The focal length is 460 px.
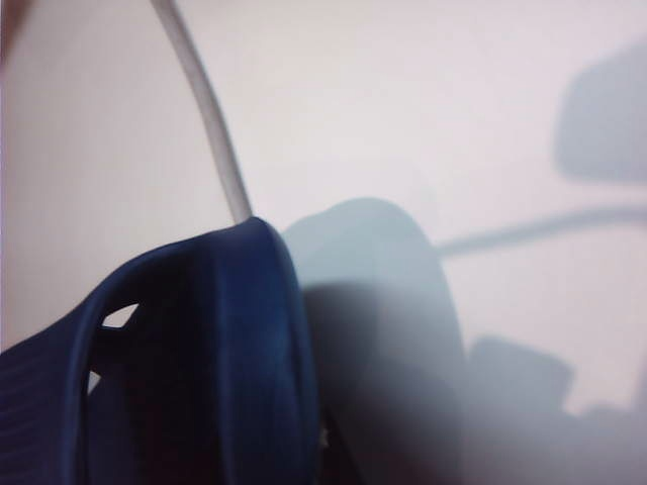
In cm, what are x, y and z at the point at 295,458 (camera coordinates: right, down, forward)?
(-0.6, 3.9, 8.4)

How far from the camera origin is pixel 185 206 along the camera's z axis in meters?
0.243

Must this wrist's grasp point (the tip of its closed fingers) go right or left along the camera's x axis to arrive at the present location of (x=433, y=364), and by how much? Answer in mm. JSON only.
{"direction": "right", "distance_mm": 38}

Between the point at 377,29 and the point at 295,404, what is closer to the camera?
the point at 295,404

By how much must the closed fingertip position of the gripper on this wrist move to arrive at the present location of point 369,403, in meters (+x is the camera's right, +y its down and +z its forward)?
(0.022, 0.014, 0.049)

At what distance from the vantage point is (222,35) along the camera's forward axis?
0.217 meters

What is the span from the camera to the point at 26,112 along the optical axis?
0.567 m

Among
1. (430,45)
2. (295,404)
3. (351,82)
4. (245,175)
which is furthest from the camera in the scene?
(245,175)

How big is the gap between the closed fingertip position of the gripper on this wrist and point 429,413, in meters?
0.050

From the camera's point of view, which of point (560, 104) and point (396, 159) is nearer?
point (560, 104)

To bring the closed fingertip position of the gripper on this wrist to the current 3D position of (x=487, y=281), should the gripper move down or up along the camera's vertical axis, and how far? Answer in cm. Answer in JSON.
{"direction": "up", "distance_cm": 2.7}

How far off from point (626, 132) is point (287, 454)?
92 mm

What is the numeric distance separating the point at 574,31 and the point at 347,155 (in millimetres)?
73

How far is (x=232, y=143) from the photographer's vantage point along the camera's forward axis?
20.8 centimetres

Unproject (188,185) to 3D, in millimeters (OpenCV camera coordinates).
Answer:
(-74, -29, 241)

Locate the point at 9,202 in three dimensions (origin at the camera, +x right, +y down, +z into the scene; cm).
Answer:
(-44.9, -5.4, 64.7)

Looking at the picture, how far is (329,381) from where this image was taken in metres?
0.158

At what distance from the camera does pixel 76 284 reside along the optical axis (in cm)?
38.8

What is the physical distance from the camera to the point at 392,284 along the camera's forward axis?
0.138 metres

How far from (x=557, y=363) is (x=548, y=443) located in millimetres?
18

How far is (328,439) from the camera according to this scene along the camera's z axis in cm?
8.5

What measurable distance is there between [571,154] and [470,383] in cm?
6.1

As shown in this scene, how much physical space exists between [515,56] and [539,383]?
0.256 ft

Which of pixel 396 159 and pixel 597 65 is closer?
pixel 597 65

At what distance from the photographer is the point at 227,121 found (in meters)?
0.211

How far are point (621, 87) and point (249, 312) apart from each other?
0.090 meters

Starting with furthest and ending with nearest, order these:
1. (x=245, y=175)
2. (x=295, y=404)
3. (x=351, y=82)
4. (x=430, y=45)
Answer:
1. (x=245, y=175)
2. (x=351, y=82)
3. (x=430, y=45)
4. (x=295, y=404)
